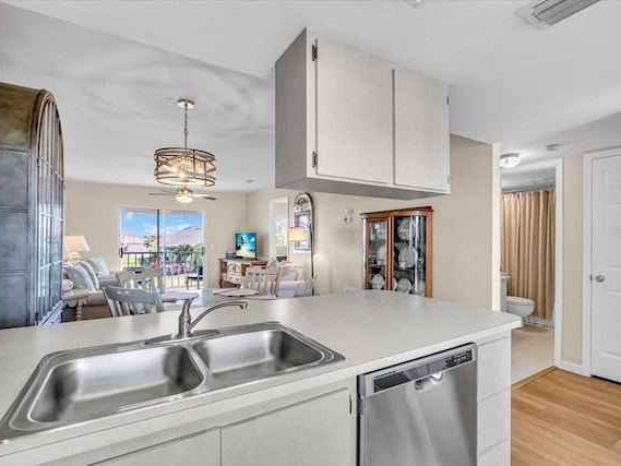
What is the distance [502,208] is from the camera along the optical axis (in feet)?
17.5

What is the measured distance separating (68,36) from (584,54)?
265cm

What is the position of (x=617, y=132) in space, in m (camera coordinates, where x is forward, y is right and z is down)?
(2.52, 2.48, -0.81)

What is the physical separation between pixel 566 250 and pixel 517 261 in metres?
2.04

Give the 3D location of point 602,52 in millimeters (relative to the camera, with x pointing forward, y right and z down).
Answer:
(1458, 1366, -840)

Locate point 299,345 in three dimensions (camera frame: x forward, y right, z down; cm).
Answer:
(127, -4, 44)

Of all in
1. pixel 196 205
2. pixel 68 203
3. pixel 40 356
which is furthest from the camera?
pixel 196 205

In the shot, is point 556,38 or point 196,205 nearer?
point 556,38

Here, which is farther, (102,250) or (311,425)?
(102,250)

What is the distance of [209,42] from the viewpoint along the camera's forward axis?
144cm

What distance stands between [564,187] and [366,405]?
11.3 feet

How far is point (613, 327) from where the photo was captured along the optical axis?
9.44 ft

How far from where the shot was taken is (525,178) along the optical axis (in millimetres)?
4240

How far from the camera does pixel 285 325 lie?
1453 mm

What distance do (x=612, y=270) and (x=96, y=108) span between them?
4861 millimetres

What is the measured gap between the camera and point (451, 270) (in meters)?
3.17

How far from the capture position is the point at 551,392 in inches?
107

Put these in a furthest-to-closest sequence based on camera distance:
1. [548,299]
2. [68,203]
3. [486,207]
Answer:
[68,203], [548,299], [486,207]

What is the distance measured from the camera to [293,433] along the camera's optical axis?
93cm

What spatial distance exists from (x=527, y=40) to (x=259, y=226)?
686 centimetres

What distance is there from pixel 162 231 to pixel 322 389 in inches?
297

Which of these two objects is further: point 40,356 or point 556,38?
point 556,38

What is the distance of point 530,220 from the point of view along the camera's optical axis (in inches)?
193
